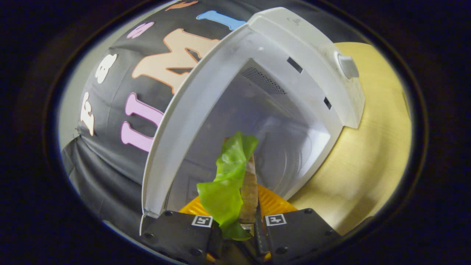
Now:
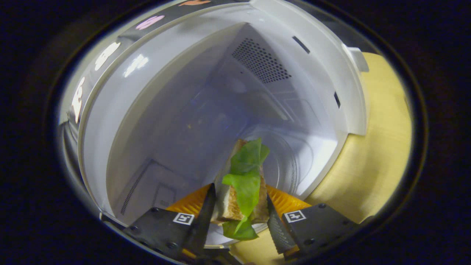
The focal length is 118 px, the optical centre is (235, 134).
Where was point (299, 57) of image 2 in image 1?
[292, 78]
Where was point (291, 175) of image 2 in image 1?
[295, 160]
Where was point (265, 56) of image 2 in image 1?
[267, 79]
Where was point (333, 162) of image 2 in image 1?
[329, 150]
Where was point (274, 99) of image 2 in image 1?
[278, 104]
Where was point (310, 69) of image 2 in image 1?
[302, 85]
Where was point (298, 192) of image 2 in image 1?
[301, 174]
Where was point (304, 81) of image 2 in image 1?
[297, 96]
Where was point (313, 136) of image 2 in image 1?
[311, 130]
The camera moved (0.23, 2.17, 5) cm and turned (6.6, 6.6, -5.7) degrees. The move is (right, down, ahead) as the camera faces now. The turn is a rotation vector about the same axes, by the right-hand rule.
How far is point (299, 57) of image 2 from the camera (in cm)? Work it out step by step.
Same point in image 1: (292, 78)
Lens distortion: too large to triangulate
Estimated depth ≈ 6.5 cm
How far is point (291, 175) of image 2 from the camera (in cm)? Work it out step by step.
Same point in image 1: (295, 160)
Lens distortion: too large to triangulate
Estimated depth ≈ 13.7 cm
